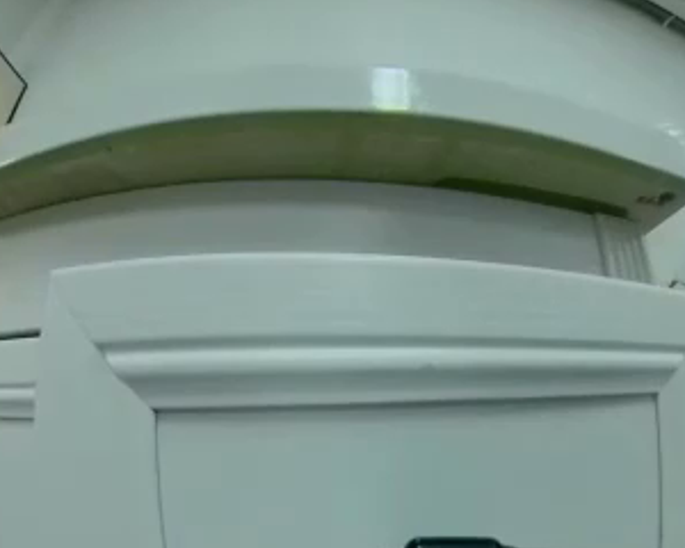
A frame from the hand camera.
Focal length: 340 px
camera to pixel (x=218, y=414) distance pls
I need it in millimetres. around 135 millimetres
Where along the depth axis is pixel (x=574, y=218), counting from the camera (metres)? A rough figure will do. around 0.22 metres
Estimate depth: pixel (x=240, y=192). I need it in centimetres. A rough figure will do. around 23 centimetres
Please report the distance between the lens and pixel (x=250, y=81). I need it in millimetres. around 202 millimetres
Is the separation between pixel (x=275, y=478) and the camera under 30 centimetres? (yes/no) yes
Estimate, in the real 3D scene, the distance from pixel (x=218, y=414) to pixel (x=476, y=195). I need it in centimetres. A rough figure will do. around 20 centimetres
